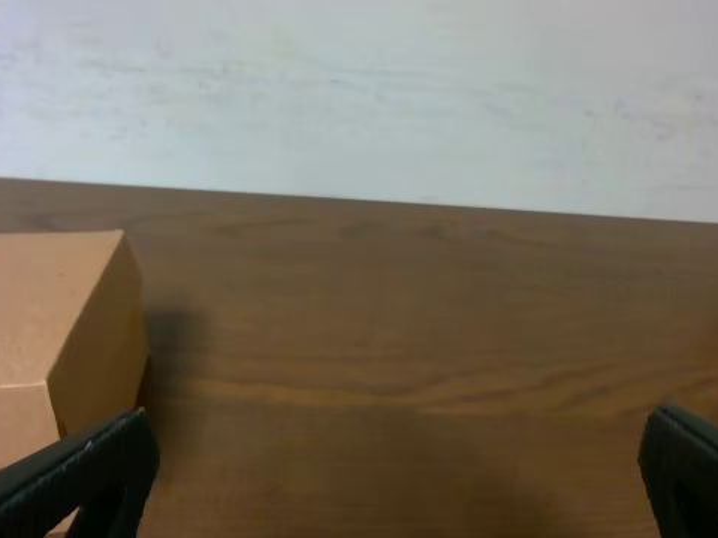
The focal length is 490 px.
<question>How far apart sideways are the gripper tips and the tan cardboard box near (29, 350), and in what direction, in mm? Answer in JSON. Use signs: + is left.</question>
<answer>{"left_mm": 147}</answer>
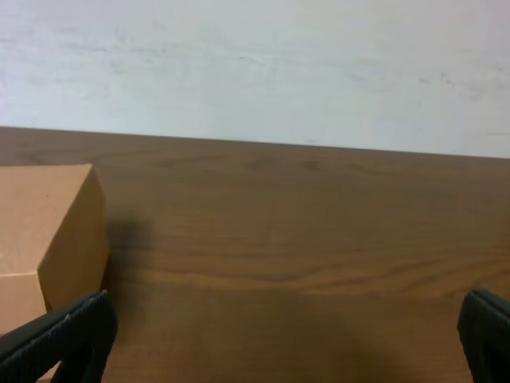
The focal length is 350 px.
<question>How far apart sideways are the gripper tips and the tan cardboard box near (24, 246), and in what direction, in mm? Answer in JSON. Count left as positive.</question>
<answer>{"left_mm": 149}</answer>
